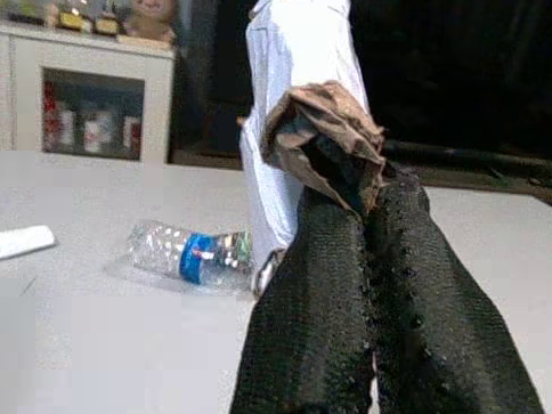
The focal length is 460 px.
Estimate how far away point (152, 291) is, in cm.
41.7
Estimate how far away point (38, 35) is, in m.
1.00
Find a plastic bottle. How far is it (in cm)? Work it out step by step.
Position in the image: (214, 260)
Endpoints: (186, 279), (192, 232)
Size in pixels = sqrt((192 - 186)^2 + (279 - 232)^2) = 47 px
Actual size: about 4.3 cm
Distance from the camera = focal length * actual size / size in pixels = 460 * 4.3 / 47 = 42.1 cm
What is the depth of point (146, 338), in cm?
35.7
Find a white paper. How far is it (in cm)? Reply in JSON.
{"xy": [298, 32], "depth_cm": 11.8}
